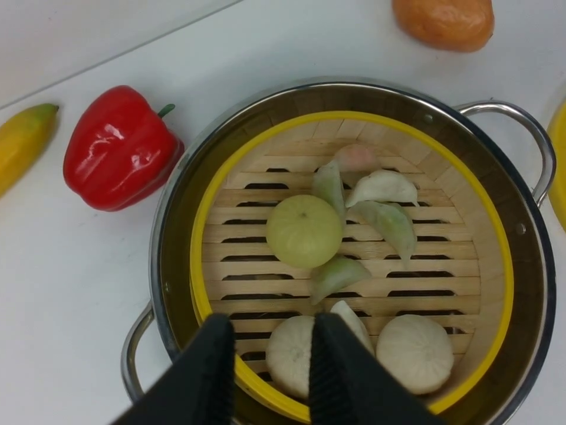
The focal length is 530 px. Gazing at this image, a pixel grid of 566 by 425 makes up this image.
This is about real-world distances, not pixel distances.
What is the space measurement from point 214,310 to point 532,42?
1.382 ft

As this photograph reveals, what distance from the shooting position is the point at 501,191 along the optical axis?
40.0 cm

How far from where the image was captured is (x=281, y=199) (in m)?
0.411

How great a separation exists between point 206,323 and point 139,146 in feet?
0.974

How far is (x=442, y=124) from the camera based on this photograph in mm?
409

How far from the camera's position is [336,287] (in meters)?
0.380

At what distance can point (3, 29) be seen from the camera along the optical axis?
0.381m

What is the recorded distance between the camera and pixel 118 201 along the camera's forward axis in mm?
398

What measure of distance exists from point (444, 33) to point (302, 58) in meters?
0.127

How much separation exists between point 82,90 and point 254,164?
6.96 inches

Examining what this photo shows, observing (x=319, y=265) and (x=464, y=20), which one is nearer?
(x=319, y=265)

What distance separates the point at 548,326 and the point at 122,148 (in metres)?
0.320

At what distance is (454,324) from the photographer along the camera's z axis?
391mm

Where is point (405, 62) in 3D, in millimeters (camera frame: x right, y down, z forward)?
(118, -144, 520)

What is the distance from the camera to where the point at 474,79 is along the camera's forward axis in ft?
1.719

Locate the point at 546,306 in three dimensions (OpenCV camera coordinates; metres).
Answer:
(0.180, 0.064, 0.372)

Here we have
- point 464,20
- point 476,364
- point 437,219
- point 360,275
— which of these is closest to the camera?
point 476,364

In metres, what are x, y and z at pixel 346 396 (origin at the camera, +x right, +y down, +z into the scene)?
(0.010, 0.028, 0.082)

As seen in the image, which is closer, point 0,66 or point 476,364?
point 476,364

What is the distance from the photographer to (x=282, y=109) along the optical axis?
1.316ft

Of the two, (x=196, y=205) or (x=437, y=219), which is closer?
(x=196, y=205)

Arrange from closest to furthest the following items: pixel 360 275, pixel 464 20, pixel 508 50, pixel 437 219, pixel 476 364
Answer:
pixel 476 364 < pixel 360 275 < pixel 437 219 < pixel 464 20 < pixel 508 50

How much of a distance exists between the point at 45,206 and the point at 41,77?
0.113 metres
